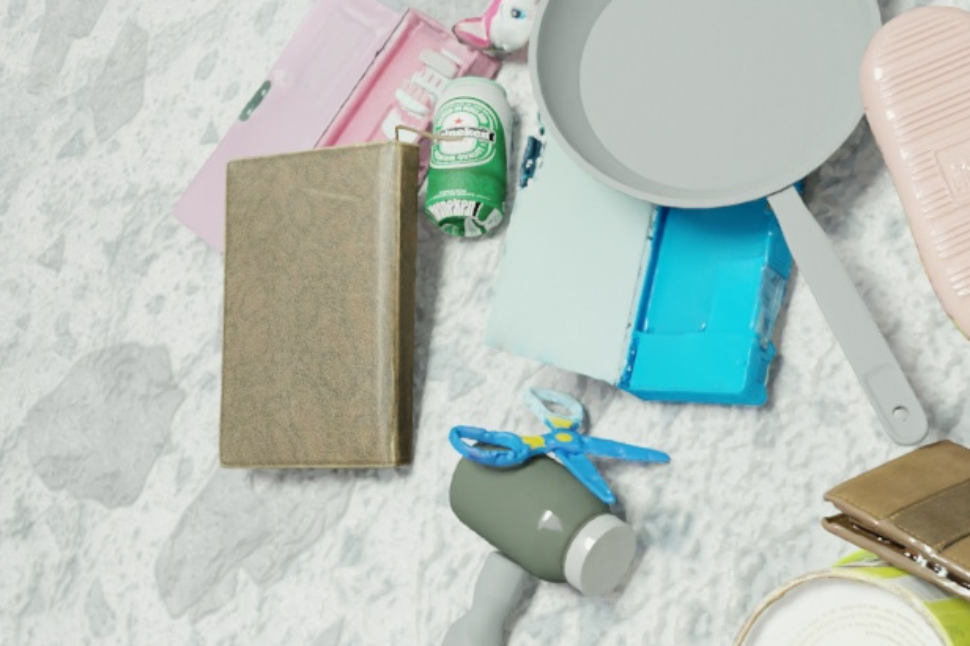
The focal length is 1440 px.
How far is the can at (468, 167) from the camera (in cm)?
96.5
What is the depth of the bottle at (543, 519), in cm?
81.5
